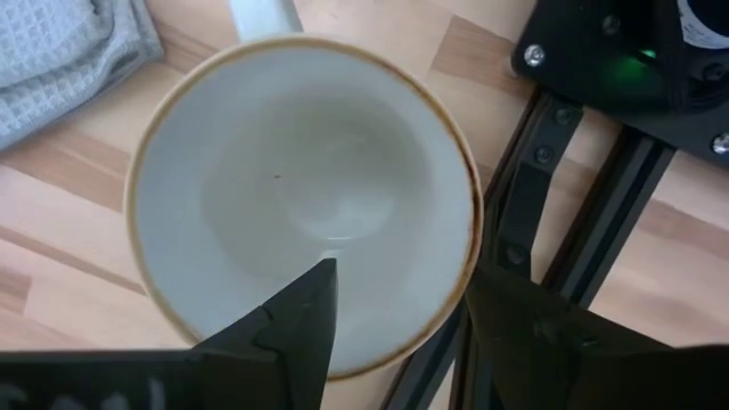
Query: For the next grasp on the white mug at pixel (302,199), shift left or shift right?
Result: Left.
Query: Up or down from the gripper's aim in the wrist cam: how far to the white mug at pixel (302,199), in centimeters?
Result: 0.2 centimetres up.
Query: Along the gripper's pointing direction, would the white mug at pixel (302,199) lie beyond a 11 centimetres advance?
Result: No.
